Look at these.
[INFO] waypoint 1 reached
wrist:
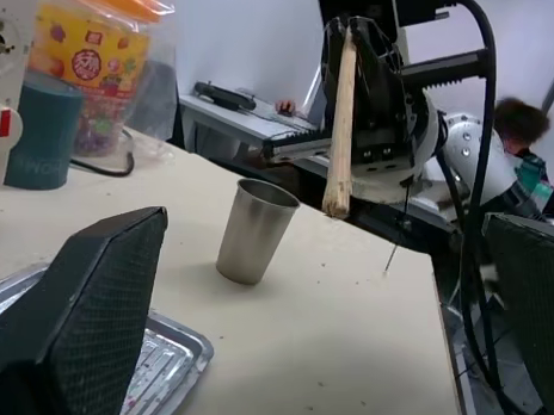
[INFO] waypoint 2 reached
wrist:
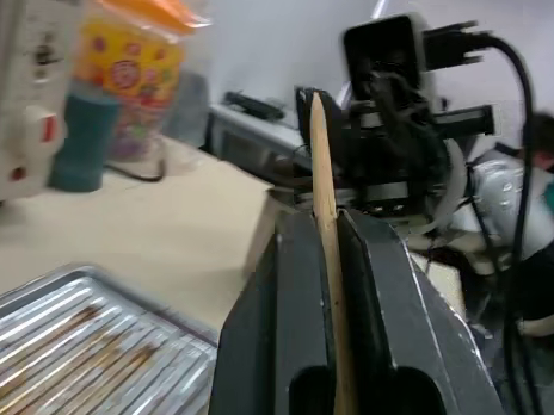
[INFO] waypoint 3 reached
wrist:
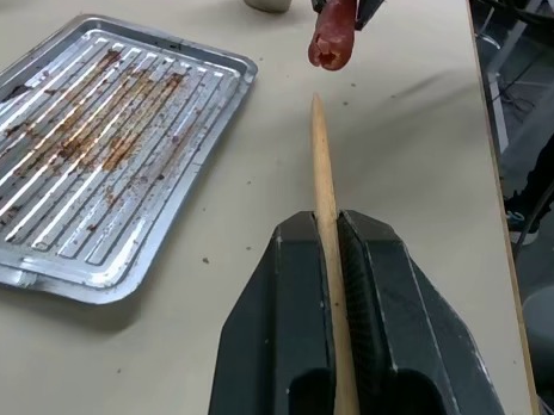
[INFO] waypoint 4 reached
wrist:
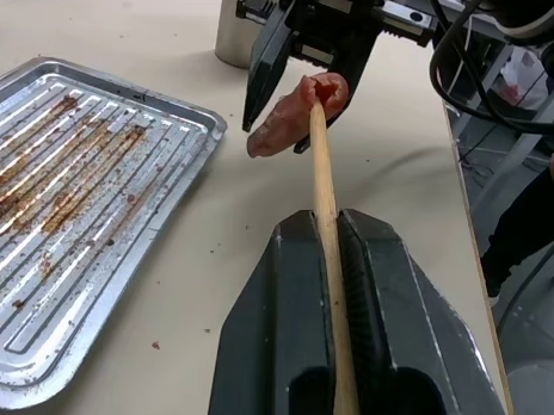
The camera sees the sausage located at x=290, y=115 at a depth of 0.19 meters.
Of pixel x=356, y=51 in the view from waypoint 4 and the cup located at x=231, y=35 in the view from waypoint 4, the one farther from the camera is the cup located at x=231, y=35 in the view from waypoint 4.
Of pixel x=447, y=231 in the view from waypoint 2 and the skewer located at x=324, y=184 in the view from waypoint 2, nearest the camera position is the skewer located at x=324, y=184 in the view from waypoint 2.
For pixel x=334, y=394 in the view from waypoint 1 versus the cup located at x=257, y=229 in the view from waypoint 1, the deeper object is the cup located at x=257, y=229 in the view from waypoint 1.
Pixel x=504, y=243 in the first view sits 0.09 meters from the camera.
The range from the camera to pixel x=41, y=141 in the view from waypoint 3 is 0.26 meters.
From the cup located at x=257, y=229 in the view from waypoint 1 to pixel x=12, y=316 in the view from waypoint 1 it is 0.36 meters.
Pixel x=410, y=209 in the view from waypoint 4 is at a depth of 0.33 meters.
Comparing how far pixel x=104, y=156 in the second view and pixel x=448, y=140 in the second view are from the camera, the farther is pixel x=104, y=156 in the second view.
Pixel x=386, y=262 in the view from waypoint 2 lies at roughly 0.07 meters from the camera.
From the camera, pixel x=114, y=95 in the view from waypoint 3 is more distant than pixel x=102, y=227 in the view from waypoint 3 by 0.08 meters.
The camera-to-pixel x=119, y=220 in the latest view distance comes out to 0.24 meters.
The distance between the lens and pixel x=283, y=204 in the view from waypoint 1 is 0.46 meters.
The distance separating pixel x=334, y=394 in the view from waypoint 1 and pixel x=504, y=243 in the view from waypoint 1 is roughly 0.28 meters.
